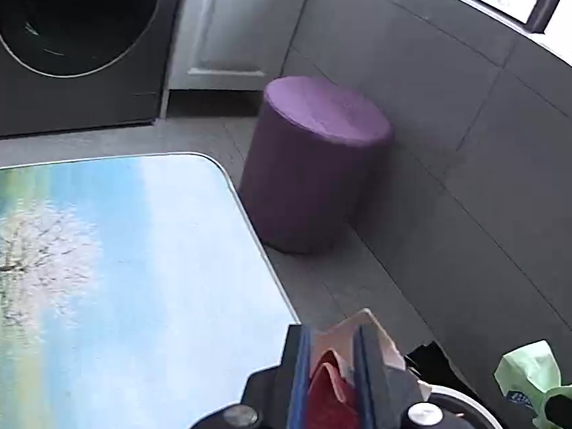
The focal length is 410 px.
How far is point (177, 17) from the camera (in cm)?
100.2
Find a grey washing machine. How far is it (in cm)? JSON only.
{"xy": [77, 0], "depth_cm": 79.0}
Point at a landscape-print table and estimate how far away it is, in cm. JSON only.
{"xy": [104, 246], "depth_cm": 28.7}
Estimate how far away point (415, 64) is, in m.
0.91
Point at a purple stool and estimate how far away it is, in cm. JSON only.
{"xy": [314, 166], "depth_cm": 85.3}
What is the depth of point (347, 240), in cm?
112.9
